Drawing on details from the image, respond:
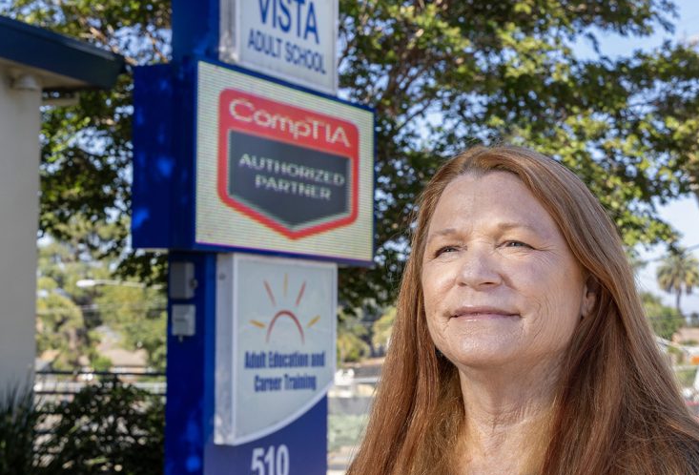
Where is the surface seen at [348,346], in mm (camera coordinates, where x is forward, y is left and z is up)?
(60924, 51, -6209)

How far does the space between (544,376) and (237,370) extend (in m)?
6.36

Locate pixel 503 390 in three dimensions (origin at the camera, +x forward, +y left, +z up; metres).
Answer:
(1.89, -0.27, -0.27)

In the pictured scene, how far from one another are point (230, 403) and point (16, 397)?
3.26m

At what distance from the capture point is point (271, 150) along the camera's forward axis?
27.6 ft

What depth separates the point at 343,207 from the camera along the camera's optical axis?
922 cm

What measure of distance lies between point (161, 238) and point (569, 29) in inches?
285

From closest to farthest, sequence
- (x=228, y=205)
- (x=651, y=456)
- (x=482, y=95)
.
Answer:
(x=651, y=456), (x=228, y=205), (x=482, y=95)

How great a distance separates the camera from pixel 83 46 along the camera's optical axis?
10665 mm

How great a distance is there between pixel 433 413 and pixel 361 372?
38638 millimetres

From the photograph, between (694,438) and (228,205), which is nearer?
(694,438)

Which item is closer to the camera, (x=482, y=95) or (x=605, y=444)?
(x=605, y=444)

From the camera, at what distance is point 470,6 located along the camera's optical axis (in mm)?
13575

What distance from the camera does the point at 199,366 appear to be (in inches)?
310

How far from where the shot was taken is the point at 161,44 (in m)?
14.2

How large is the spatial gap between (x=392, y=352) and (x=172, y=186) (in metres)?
5.65

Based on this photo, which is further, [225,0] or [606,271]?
[225,0]

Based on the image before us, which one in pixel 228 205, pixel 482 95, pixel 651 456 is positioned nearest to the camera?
pixel 651 456

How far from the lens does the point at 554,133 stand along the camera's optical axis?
40.7 ft

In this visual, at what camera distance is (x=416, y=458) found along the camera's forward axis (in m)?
2.03

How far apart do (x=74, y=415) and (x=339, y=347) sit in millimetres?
51486

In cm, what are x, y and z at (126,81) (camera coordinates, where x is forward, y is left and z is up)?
(1328, 275, 192)

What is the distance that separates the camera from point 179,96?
305 inches
